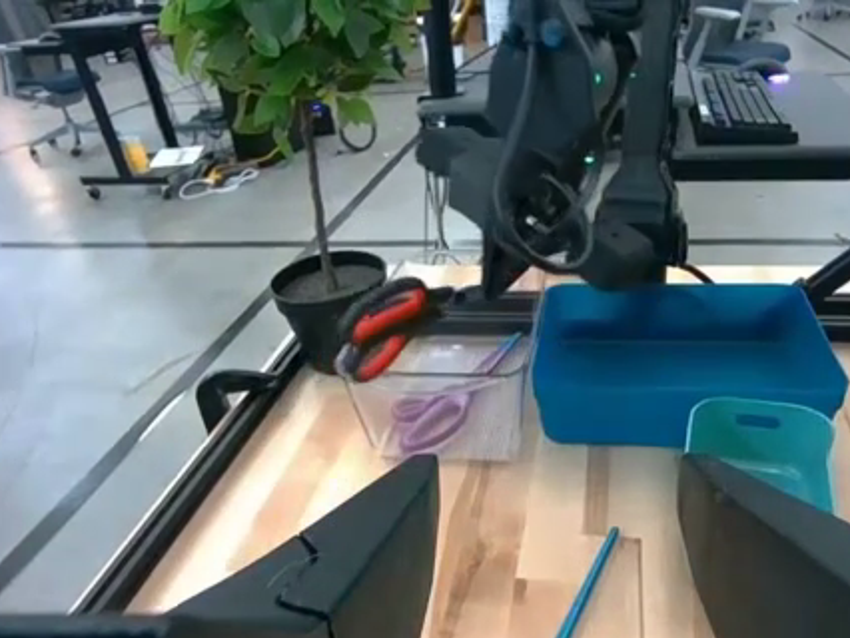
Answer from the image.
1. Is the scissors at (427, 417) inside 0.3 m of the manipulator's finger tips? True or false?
false
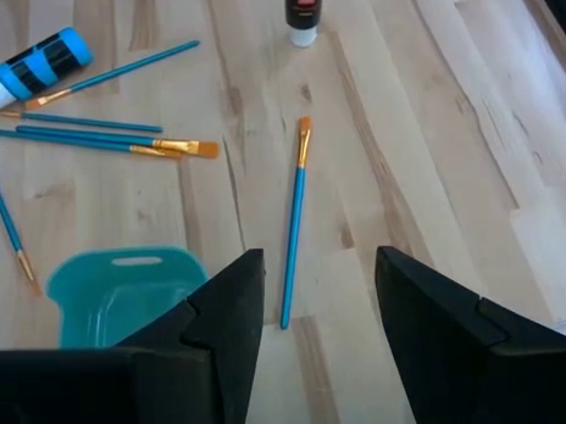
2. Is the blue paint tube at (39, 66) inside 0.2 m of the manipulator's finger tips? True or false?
false
